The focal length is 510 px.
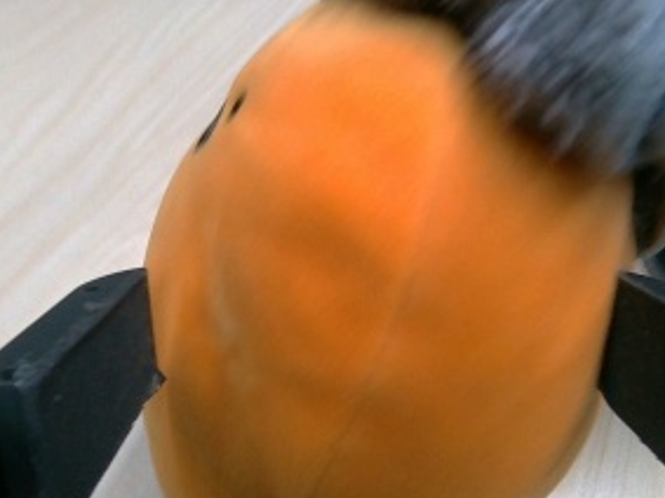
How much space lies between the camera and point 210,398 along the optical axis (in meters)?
0.082

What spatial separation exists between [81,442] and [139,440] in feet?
0.375

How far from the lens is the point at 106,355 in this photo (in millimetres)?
75

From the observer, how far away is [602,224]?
0.077 metres

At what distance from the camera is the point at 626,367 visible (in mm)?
84

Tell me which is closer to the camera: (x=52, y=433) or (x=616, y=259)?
(x=52, y=433)

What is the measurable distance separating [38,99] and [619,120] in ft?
1.054

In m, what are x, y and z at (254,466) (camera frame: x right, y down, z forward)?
(-0.013, 0.035, 0.082)

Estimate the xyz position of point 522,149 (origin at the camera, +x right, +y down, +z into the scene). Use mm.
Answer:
(25, -13, 69)

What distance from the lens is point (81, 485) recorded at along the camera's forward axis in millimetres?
68

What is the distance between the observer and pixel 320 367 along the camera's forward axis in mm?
78

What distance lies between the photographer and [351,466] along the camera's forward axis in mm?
82

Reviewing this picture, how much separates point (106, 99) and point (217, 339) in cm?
26.7

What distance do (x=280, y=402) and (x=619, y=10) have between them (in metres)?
0.077

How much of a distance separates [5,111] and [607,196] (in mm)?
324

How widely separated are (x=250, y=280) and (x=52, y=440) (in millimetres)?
33

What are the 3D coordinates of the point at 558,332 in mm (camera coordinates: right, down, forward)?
(35, 13, 79)

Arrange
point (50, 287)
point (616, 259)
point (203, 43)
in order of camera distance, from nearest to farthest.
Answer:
point (616, 259)
point (50, 287)
point (203, 43)

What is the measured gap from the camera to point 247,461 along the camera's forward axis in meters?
0.080

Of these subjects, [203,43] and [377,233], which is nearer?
[377,233]

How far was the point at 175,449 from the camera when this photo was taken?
0.093m

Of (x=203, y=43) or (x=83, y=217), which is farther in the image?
(x=203, y=43)

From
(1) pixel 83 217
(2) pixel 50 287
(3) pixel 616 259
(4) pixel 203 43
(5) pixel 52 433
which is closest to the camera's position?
(5) pixel 52 433
